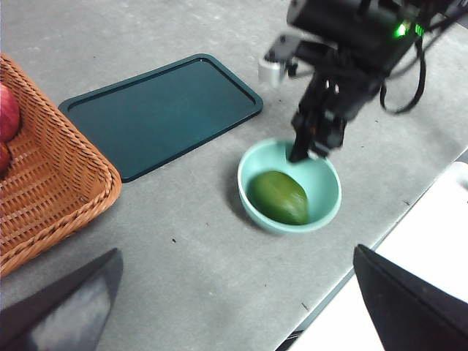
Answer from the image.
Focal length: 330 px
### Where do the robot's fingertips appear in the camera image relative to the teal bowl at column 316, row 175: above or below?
Below.

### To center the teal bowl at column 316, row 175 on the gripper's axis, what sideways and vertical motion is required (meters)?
Right: 0.094 m, then down: 0.072 m.

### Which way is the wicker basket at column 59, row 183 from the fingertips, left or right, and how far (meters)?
Left: 0.209 m.

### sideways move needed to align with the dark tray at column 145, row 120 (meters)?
Left: 0.137 m.

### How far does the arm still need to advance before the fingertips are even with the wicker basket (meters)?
Approx. 0.254 m.

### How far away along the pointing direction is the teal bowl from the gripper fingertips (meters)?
Approx. 0.281 m.

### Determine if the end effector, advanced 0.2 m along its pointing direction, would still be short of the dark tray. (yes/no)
Yes.

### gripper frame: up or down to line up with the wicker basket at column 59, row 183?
Down.

